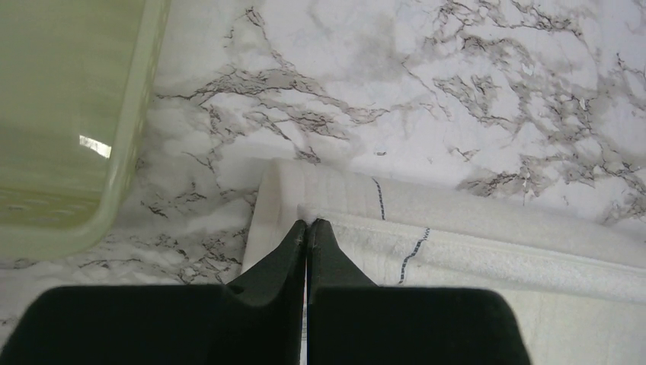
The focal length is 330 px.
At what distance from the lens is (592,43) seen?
1.128 ft

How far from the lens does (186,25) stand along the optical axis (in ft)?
0.656

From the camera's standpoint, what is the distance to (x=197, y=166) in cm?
20.4

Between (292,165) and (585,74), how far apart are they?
0.332 meters

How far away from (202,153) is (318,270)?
145 mm

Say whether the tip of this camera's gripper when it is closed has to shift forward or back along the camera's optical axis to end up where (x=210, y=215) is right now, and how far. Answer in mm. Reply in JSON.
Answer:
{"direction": "forward", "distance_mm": 58}

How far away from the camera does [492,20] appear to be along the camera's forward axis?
292mm

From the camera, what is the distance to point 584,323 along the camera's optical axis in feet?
1.084

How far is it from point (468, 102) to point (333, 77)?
0.127 m

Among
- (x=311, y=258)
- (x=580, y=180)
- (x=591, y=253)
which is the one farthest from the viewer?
(x=580, y=180)

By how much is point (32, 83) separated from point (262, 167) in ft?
0.419

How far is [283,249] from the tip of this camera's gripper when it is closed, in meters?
0.044

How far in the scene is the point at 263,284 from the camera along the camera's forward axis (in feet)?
0.255

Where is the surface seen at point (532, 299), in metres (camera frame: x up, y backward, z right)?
(-0.103, -0.299, 0.188)

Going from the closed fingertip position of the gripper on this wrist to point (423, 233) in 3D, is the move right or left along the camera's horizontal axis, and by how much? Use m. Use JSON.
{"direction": "right", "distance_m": 0.077}

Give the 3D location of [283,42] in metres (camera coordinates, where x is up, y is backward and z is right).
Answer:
(0.097, -0.223, -0.029)

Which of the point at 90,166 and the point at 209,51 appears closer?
the point at 90,166

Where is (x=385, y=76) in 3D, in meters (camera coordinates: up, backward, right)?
(0.084, -0.252, 0.046)

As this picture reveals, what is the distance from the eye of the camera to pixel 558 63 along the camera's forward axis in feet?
1.067

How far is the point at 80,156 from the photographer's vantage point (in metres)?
0.177

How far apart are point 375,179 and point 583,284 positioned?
195 mm

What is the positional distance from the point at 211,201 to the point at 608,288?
0.324m

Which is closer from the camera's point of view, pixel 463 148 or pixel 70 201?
pixel 70 201

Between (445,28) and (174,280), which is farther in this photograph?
(445,28)

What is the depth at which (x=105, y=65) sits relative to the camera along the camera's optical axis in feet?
0.593

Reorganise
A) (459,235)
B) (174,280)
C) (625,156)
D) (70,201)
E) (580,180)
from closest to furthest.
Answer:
(70,201), (174,280), (459,235), (580,180), (625,156)

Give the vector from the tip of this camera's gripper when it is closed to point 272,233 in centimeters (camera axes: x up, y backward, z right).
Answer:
(-1.2, -6.9, -2.8)
